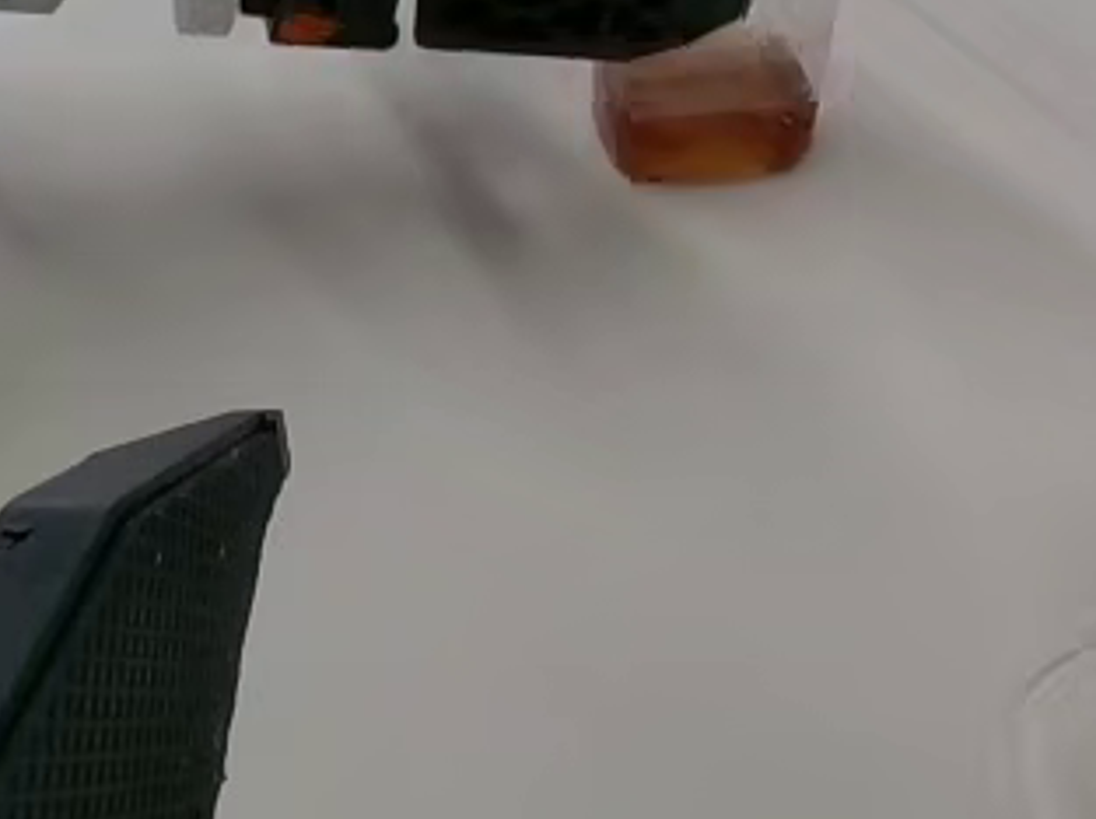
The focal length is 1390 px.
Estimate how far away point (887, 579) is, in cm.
26.2
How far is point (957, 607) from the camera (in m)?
0.26
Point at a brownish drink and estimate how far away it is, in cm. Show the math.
Location: (719, 113)
Edge pixels: (608, 145), (810, 87)
Span in the image = √((810 − 608)² + (145 − 87)²) = 210 px
Physical span ≈ 5.4 cm
Distance = focal length × physical span / span in the image = 1390 × 5.4 / 210 = 35.7 cm
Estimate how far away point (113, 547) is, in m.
0.07
